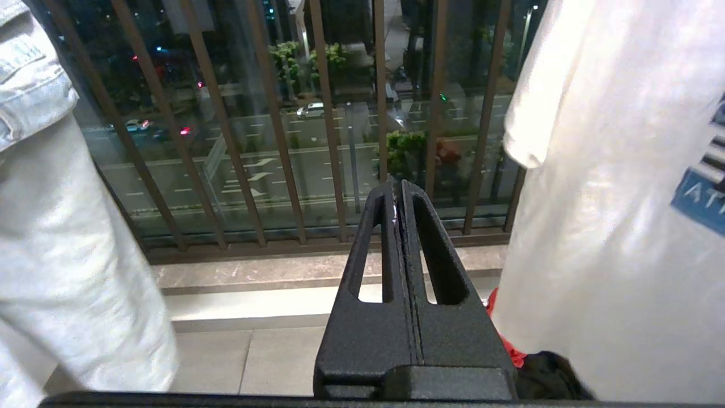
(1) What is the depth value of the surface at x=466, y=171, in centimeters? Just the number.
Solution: 105.9
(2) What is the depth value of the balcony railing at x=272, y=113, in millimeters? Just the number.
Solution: 926
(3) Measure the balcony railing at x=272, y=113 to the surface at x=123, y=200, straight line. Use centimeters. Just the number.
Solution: 56.7
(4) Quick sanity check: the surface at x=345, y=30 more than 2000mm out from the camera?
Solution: no
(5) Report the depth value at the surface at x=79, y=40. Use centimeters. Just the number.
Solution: 80.3
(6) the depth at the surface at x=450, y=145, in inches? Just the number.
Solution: 39.4
